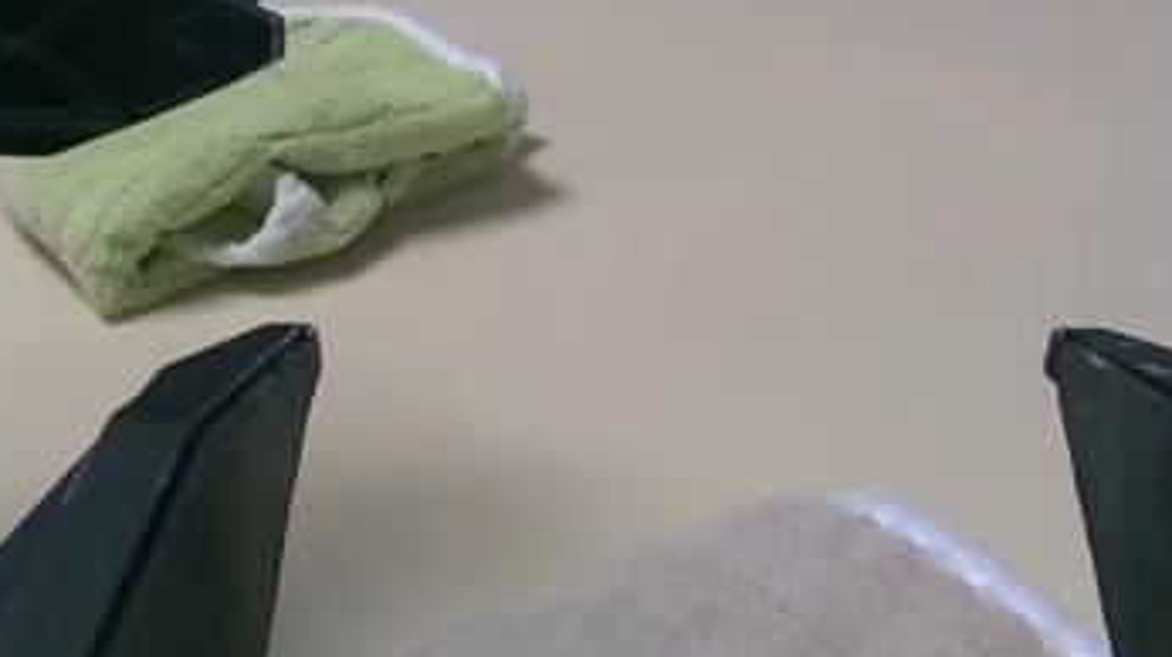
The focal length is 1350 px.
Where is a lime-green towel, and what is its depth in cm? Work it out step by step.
Pixel: (265, 174)
Endpoints: (59, 257), (465, 54)
Span in pixels = sqrt((465 - 59)^2 + (257 - 54)^2) = 454 px
True span: about 15.1 cm
Distance = focal length * true span / span in pixels = 1350 * 15.1 / 454 = 44.9 cm
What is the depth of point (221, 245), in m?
0.410
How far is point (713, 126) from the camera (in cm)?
52.5
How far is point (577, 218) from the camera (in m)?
0.457
